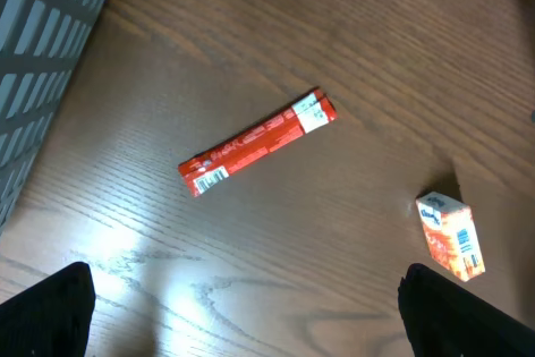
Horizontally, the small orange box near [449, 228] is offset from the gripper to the right.
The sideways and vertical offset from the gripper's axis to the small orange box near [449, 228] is 19.2cm to the right and 14.1cm down.
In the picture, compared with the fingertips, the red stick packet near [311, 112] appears higher.
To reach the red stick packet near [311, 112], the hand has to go right.
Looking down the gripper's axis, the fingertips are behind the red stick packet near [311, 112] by 26.3cm.
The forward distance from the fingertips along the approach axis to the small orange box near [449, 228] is 20.6cm.
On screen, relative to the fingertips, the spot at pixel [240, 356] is lower.
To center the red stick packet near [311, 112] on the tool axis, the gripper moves 6.4cm to the right and 4.8cm down.
